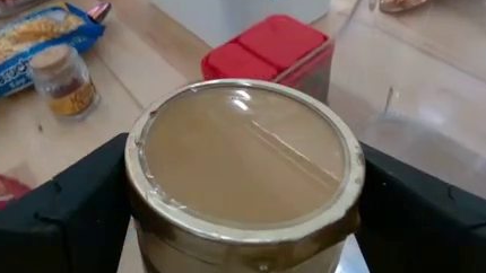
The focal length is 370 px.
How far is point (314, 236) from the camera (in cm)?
7.3
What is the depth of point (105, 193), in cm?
7.6
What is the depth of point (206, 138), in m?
0.097
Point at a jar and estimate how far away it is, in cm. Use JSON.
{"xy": [241, 181], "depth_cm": 8.6}
